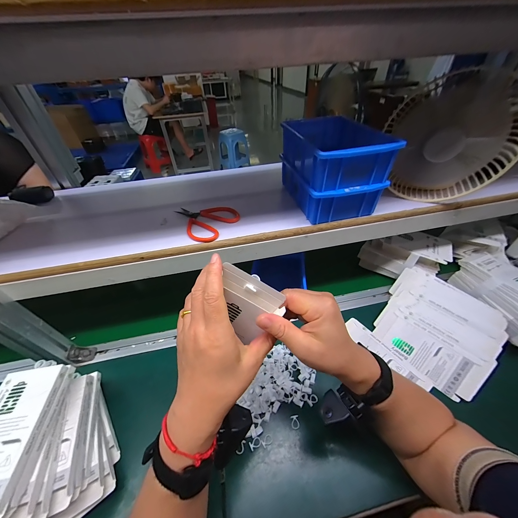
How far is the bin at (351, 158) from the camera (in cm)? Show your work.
Edge pixels: (282, 155), (405, 143)
True size across the line of sight ~ 21.8 cm
Size in pixels = sqrt((405 - 282)**2 + (155 - 143)**2) = 124 px
Focal length ~ 220 px
Distance = focal length * true size / size in pixels = 220 * 21.8 / 124 = 38.7 cm
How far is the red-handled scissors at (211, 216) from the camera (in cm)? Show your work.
Edge pixels: (175, 212), (235, 209)
True size across the line of sight ~ 11.1 cm
Size in pixels = sqrt((235 - 175)**2 + (212 - 209)**2) = 60 px
Distance = focal length * true size / size in pixels = 220 * 11.1 / 60 = 40.7 cm
